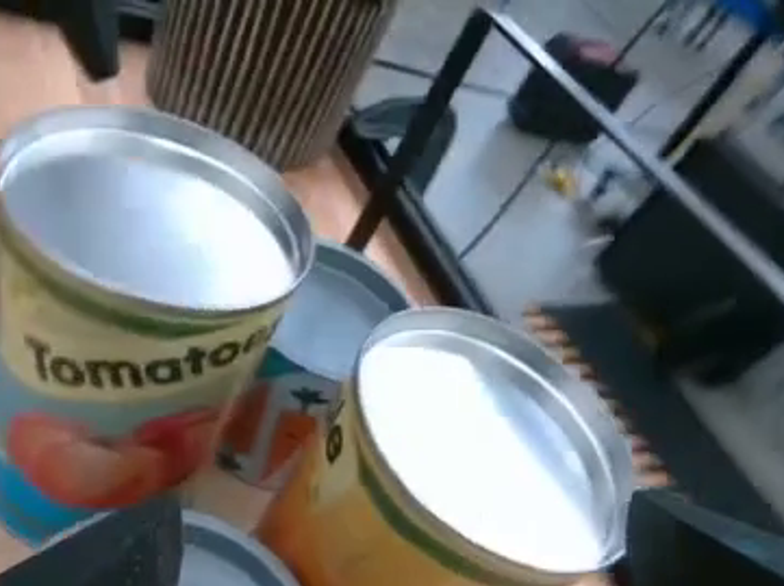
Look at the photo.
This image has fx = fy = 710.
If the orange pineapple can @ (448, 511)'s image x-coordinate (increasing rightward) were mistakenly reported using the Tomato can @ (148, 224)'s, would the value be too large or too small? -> too small
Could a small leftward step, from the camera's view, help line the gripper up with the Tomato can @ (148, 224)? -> yes
